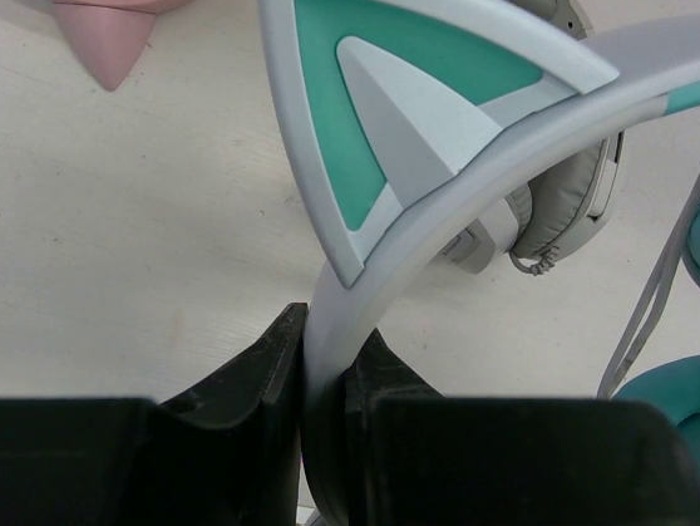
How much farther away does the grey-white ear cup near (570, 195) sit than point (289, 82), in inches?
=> Close to 7.6 inches.
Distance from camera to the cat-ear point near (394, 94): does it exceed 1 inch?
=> yes
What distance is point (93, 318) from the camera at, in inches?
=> 12.0 inches, roughly.
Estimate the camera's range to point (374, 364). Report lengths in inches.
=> Close to 3.8 inches.
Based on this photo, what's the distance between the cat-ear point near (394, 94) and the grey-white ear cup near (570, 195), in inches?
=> About 8.8 inches, straight-line.
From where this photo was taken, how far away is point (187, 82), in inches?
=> 12.0 inches from the camera.
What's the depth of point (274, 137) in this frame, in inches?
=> 12.7 inches, roughly.
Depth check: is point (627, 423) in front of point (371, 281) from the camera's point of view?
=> yes
